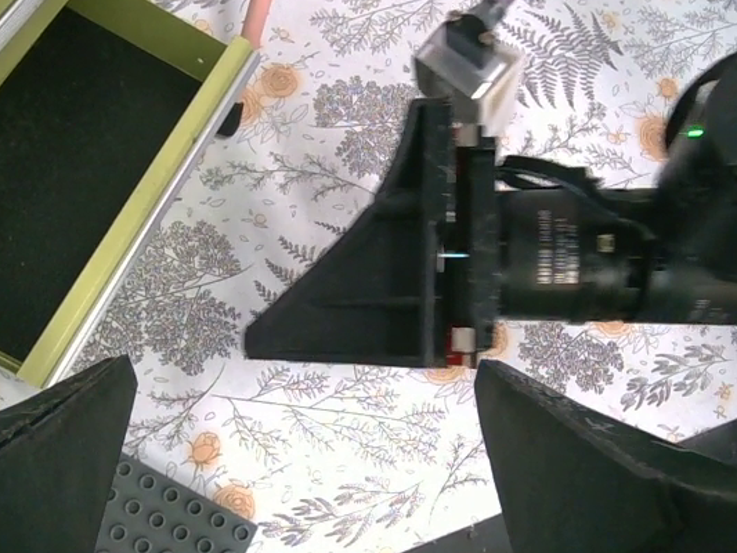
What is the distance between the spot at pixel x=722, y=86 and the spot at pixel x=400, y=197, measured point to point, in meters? ~0.103 m
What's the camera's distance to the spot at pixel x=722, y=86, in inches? ~7.0 in
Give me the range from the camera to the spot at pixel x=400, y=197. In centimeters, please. ~22.7 cm
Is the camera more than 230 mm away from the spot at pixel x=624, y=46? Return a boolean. true
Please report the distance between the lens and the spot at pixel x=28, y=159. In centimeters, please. ~36.6 cm
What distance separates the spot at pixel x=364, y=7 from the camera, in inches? ~19.6 in
